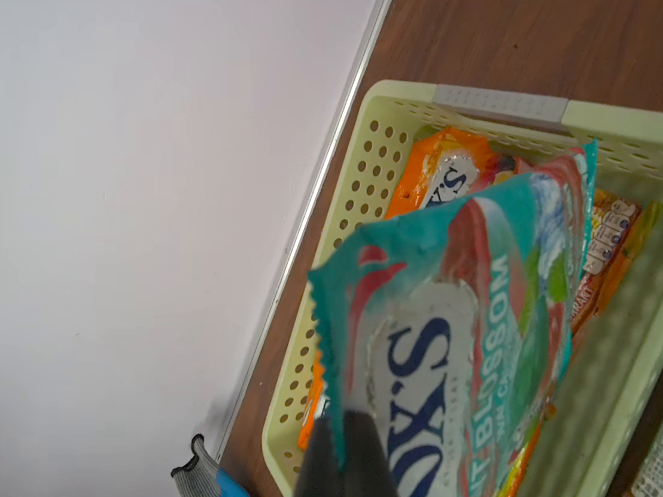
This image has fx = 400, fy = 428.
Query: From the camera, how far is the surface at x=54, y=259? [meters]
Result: 0.365
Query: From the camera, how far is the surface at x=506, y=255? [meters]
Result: 0.125
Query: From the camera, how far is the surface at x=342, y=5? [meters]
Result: 0.400
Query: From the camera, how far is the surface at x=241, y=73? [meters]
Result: 0.378
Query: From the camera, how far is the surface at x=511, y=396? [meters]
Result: 0.138
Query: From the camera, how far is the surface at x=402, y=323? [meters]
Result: 0.095
